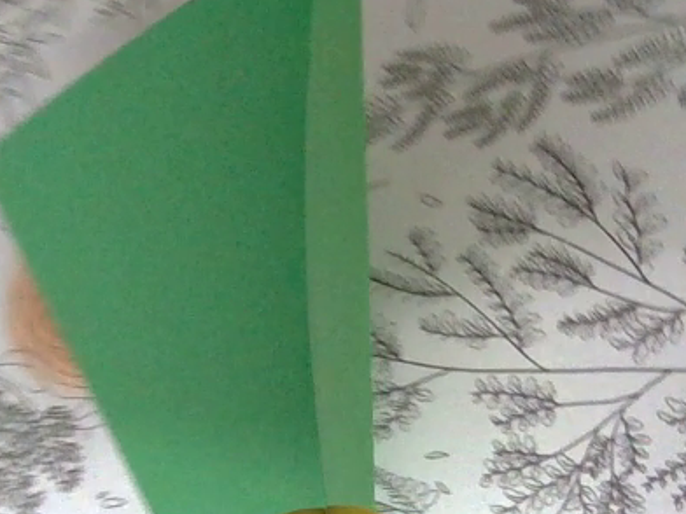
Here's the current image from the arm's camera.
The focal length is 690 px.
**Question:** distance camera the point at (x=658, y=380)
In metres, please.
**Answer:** 0.155 m

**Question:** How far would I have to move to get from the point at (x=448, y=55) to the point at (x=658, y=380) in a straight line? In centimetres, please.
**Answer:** 8.8 cm

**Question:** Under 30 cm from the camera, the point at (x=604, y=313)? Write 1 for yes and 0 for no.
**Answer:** 1

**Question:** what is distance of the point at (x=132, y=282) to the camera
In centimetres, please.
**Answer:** 16.9 cm

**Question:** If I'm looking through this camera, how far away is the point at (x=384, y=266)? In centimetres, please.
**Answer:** 16.3 cm

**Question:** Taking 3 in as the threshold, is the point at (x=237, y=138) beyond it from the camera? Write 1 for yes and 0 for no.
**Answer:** 1

